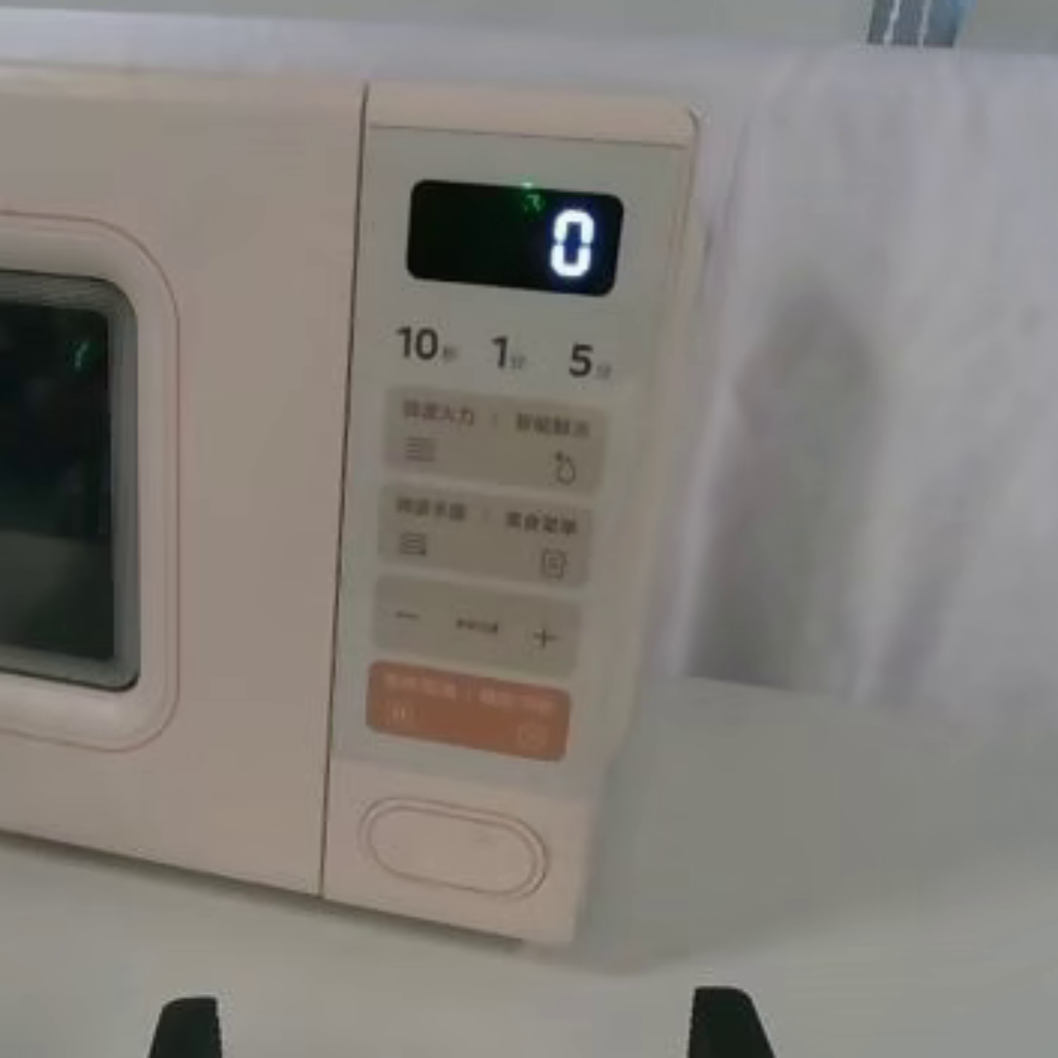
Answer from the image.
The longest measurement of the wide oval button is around 5.8 cm.
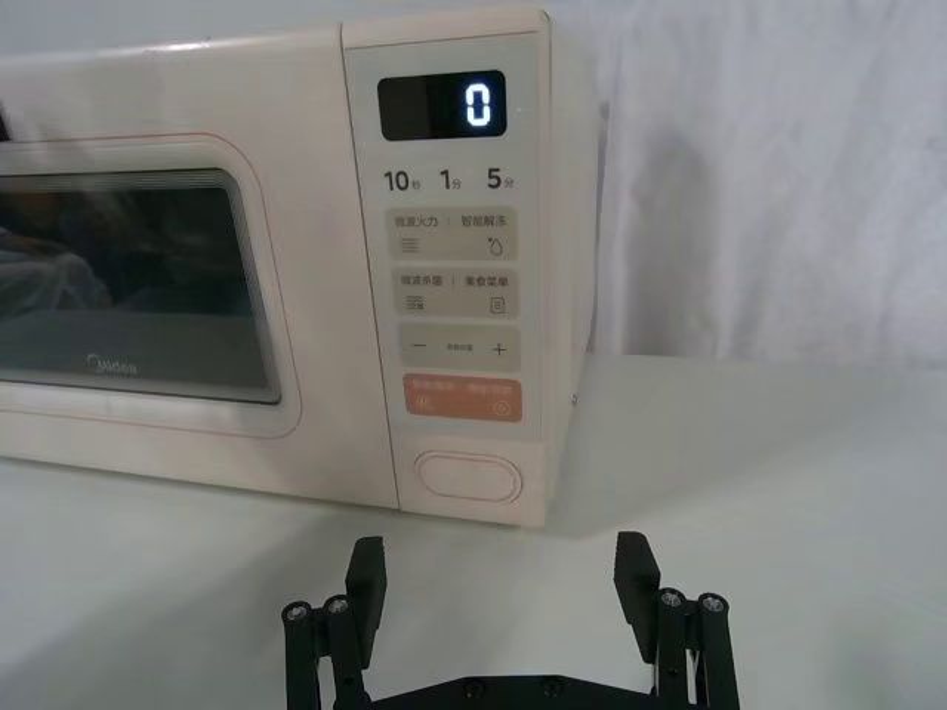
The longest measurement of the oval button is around 5.6 cm.
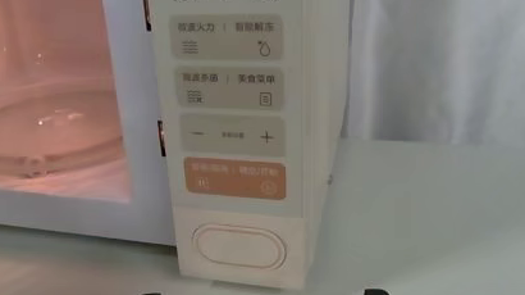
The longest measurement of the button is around 5.8 cm.
